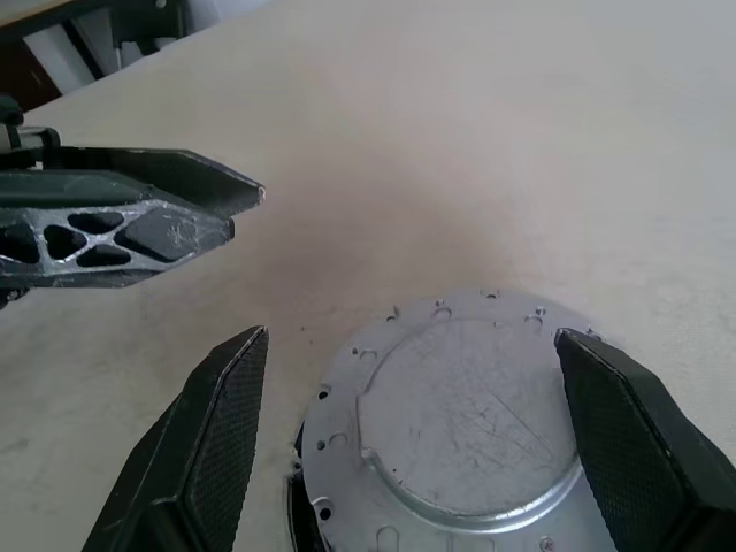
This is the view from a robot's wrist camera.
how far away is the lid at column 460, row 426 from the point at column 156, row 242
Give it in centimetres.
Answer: It's about 7.4 centimetres.
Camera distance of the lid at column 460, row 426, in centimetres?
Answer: 9.1 centimetres, roughly.
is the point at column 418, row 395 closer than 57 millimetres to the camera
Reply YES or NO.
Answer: NO
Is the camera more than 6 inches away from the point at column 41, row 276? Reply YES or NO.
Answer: NO
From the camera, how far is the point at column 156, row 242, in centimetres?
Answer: It's about 9.7 centimetres away.
